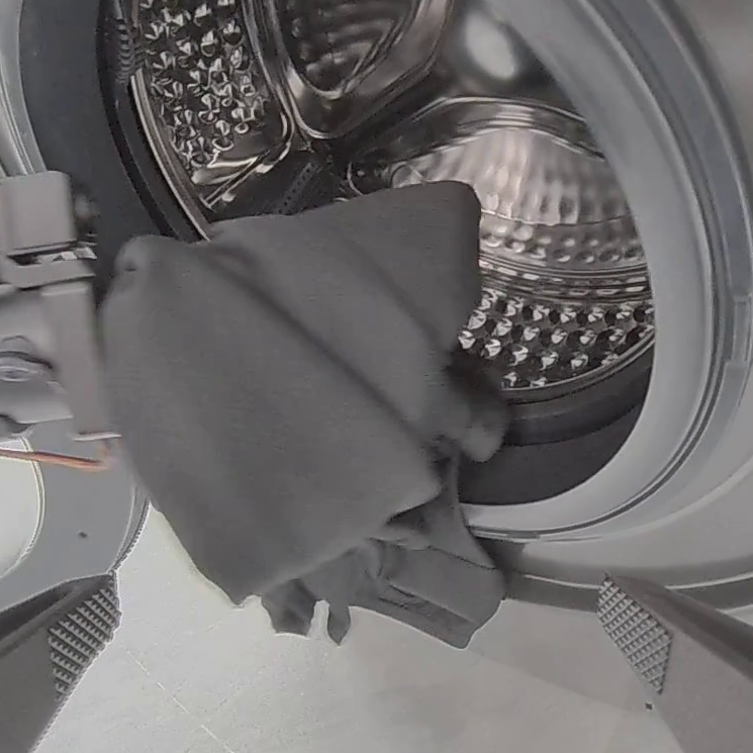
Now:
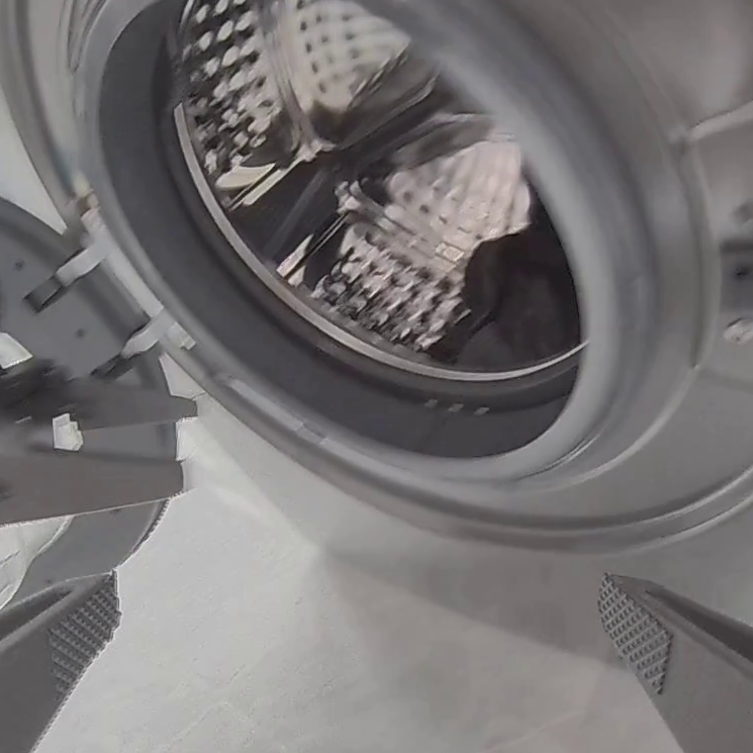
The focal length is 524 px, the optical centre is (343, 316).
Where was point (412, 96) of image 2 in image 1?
[412, 77]
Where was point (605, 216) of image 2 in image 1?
[703, 196]
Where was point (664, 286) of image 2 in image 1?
out of view
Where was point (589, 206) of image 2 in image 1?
[681, 180]
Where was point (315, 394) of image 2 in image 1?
hidden
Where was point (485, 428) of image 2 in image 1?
[500, 462]
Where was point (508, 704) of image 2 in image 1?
[516, 748]
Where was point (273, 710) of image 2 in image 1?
[262, 745]
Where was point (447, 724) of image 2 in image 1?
out of view
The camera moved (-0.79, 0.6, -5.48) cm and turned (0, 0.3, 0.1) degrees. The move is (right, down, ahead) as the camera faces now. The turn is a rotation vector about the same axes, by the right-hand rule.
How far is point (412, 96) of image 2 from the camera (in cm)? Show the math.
Match in image 1: (412, 77)
Lens distortion: too large to triangulate
Estimated depth ≈ 47.7 cm
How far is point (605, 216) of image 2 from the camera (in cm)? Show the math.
Match in image 1: (703, 196)
Lens distortion: too large to triangulate
Estimated depth ≈ 14.3 cm
